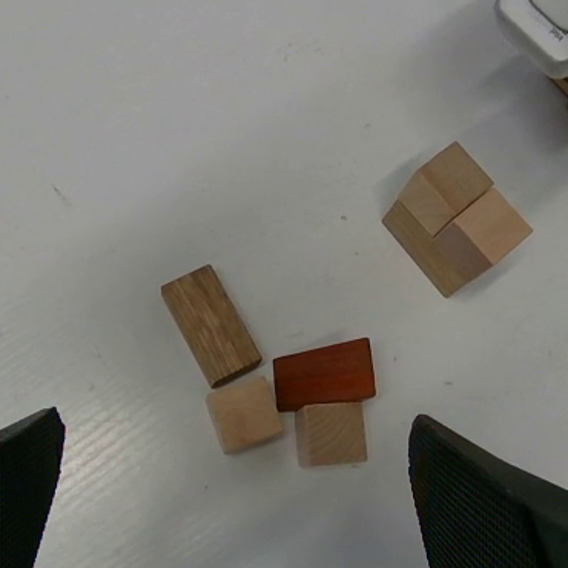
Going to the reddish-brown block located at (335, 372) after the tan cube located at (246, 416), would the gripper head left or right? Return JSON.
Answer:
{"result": "right"}
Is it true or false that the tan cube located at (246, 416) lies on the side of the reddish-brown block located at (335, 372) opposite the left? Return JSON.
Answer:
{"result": "false"}
